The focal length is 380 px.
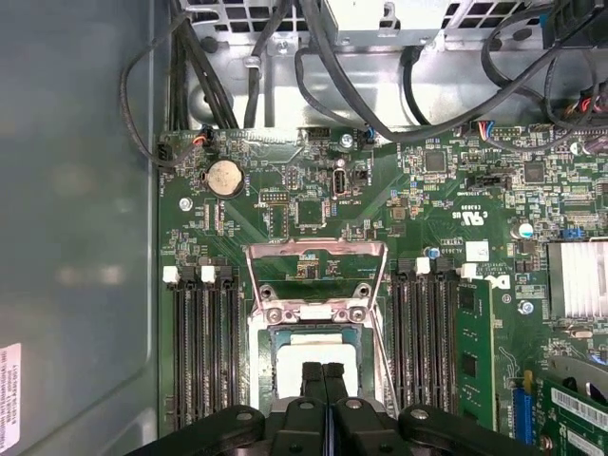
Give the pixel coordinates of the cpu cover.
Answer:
(315, 249)

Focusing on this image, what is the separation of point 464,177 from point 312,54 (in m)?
0.12

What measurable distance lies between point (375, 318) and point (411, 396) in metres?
0.05

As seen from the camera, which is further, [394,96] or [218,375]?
[394,96]

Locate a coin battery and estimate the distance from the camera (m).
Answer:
(225,177), 0.214 m

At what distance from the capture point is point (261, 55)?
239mm

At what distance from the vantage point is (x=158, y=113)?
0.23 meters

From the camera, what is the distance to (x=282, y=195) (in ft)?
0.72

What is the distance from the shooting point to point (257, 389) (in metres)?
0.21

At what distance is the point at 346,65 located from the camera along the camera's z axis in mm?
238

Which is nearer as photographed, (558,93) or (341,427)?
(341,427)

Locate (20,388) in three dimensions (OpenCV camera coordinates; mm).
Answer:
(-87, 48, 115)

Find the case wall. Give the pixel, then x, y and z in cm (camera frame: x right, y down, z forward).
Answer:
(77, 238), at (-8.7, 0.3, 14.5)

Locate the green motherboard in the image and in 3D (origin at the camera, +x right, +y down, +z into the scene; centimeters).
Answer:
(313, 203), at (0.7, -1.6, 21.9)

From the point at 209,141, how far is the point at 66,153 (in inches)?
3.21

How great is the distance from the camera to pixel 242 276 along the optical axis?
217mm

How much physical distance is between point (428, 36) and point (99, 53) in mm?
139

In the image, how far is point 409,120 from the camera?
0.23 m

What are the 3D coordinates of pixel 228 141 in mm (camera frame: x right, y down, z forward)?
(-43, -54, 222)

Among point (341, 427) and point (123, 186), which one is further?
point (123, 186)

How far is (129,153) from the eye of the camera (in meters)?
0.19
